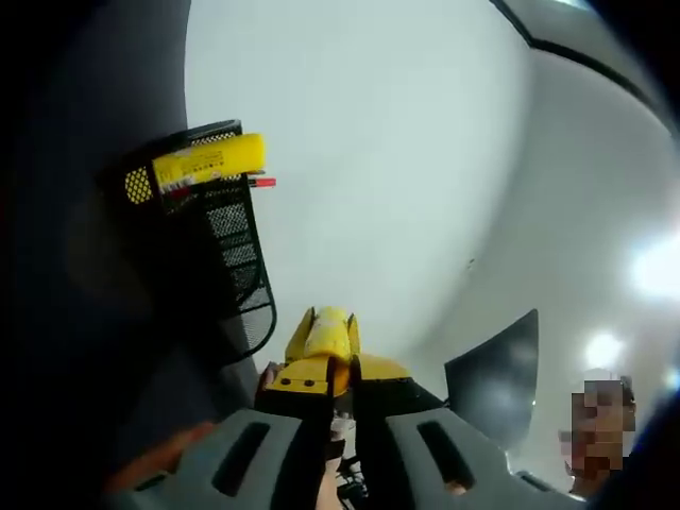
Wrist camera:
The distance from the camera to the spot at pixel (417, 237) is 99 centimeters.
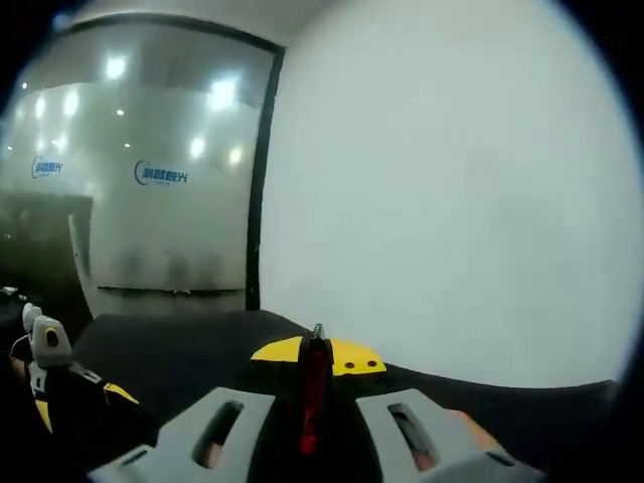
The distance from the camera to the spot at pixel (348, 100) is 55 centimeters.
